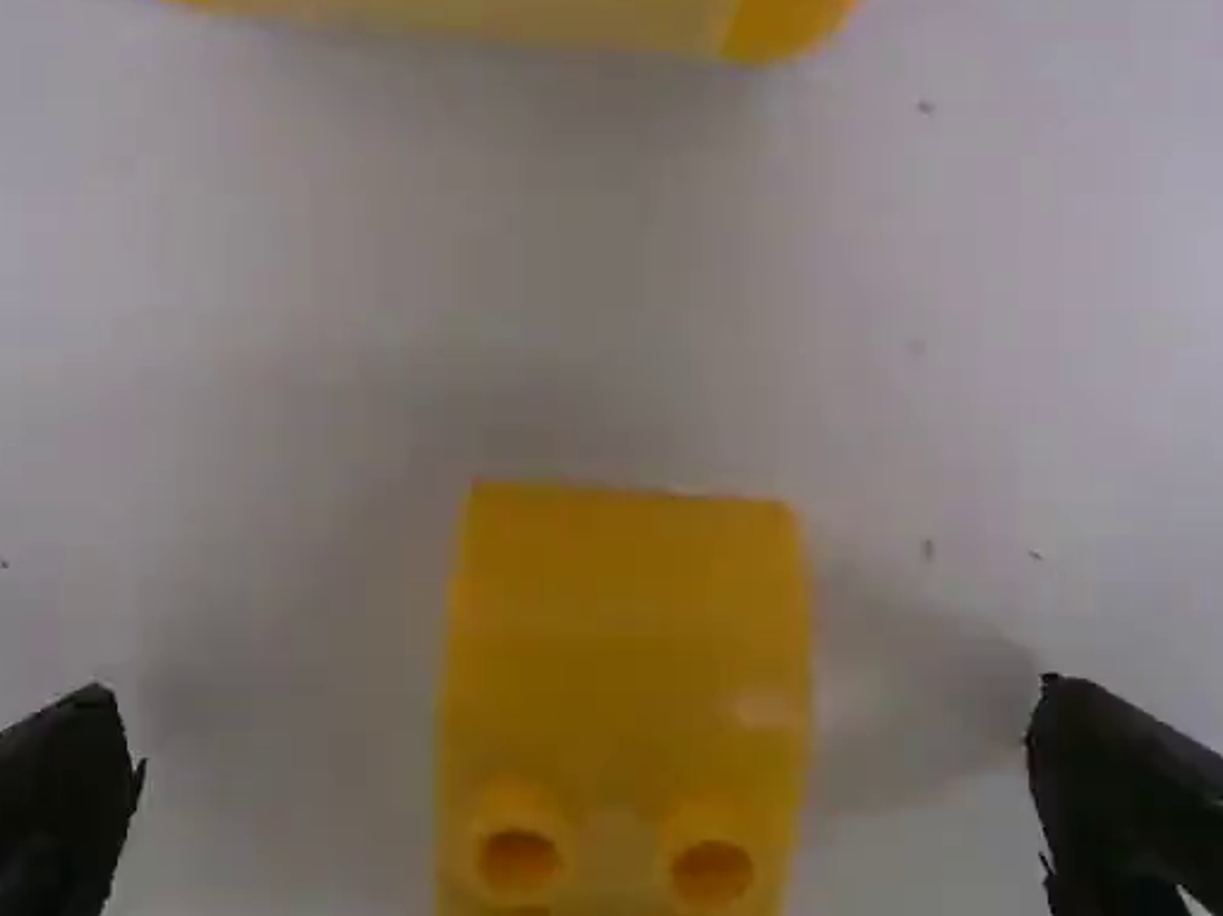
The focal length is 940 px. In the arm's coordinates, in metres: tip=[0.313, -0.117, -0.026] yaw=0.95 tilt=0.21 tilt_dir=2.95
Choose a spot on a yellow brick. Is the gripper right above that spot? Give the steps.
Yellow brick: at (629, 651)
Spot straight below the gripper: (584, 735)
Error right in the image ≈ 0.006 m
Error up in the image ≈ 0.019 m
Image right, in the arm's axes = (cos(yaw), sin(yaw)) = (cos(0.95), sin(0.95)) = (0.582, 0.813)
Image up, in the arm's axes = (-sin(yaw), cos(yaw)) = (-0.813, 0.582)
Move = error right × image right + error up × image up = 0.006 × (0.582, 0.813) + 0.019 × (-0.813, 0.582) = (-0.012, 0.016) m
Target = tip + move = (0.313, -0.117) + (-0.012, 0.016) = (0.301, -0.101) m
Length of the move = √((-0.012)² + 0.016²) = 0.02000 m
Lined up (within 0.02 m)? 0.02000 ≥ 0.02, so no
